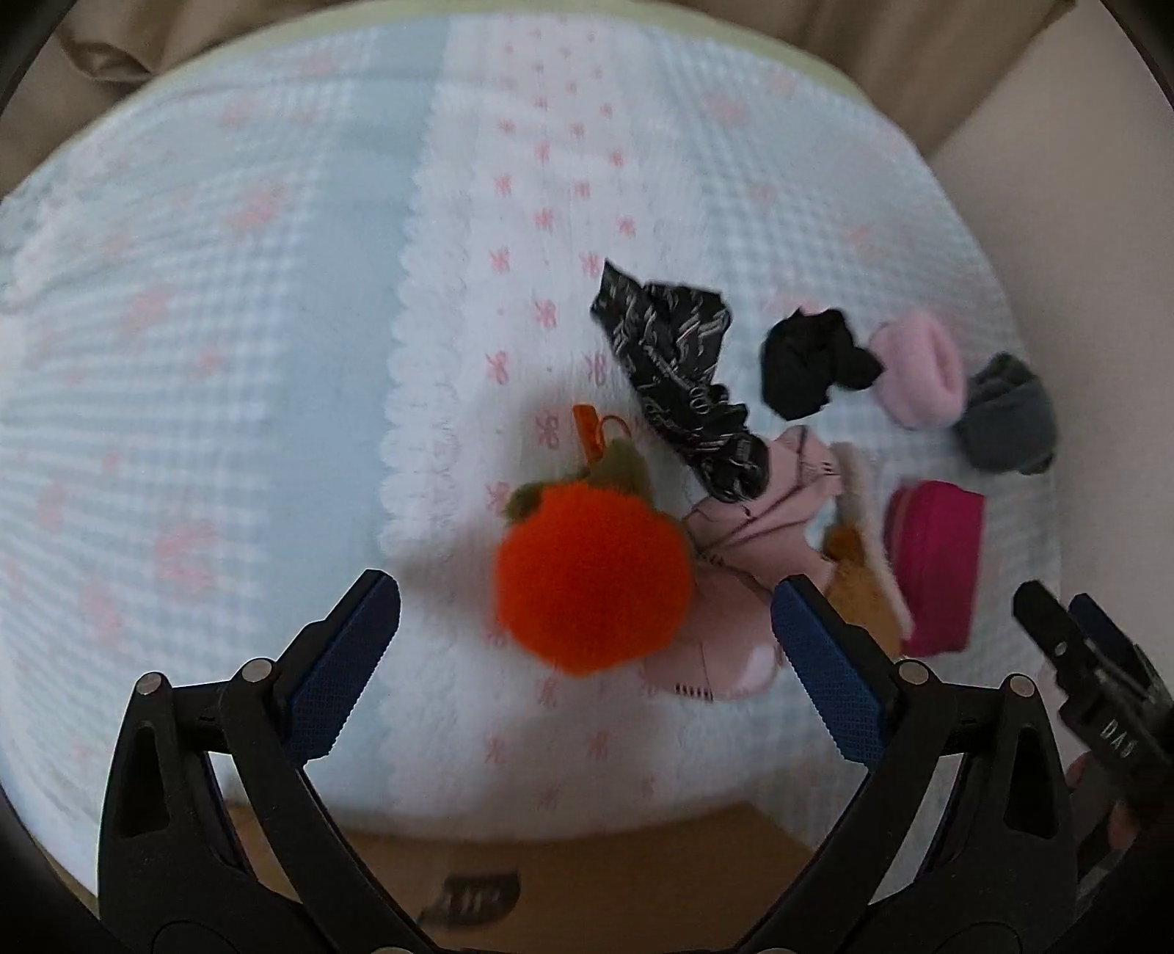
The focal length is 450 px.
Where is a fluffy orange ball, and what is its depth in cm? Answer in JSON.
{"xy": [593, 580], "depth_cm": 15.3}
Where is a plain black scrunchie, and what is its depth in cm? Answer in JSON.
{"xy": [811, 364], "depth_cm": 22.3}
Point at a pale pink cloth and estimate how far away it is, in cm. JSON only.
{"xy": [756, 536], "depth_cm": 19.7}
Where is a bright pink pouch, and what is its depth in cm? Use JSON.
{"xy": [936, 566], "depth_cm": 19.0}
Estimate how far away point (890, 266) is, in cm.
28.8
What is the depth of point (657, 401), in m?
0.196
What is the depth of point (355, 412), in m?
0.198
